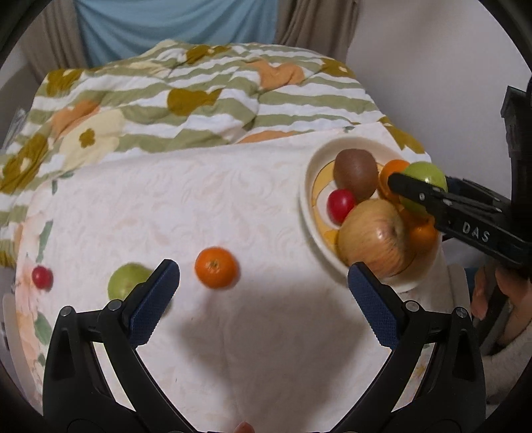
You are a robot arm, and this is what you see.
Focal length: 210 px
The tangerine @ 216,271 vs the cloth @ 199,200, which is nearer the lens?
The tangerine
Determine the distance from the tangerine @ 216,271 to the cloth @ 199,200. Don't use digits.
Four inches
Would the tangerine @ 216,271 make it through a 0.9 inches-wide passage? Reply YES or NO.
NO
